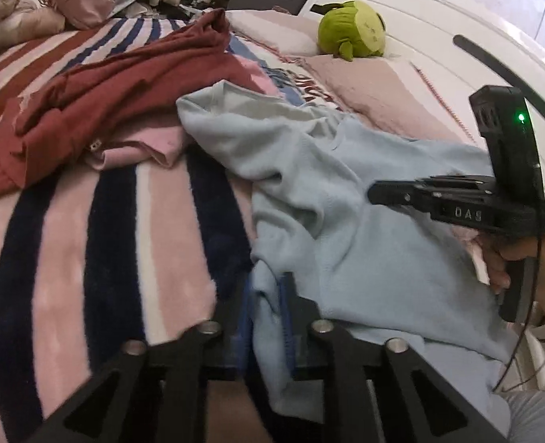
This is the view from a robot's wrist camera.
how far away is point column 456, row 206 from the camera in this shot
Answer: About 127 millimetres
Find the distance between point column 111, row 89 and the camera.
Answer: About 136 millimetres
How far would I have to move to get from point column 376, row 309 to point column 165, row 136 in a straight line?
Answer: About 196 millimetres
